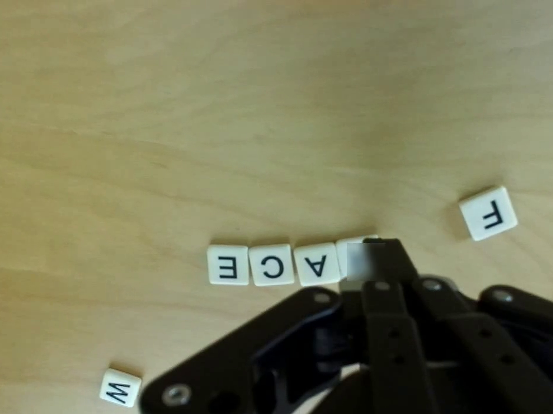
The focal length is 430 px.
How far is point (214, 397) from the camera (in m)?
0.09
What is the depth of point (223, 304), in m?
0.21
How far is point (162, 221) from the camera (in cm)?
19.5
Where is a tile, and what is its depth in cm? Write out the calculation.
Pixel: (488, 212)
Edge pixels: (466, 222), (511, 205)
Span in pixels = √((511 − 466)² + (222 − 205)²) = 48 px
Physical span ≈ 1.9 cm
Depth = focal length × physical span / span in pixels = 430 × 1.9 / 48 = 17.0 cm
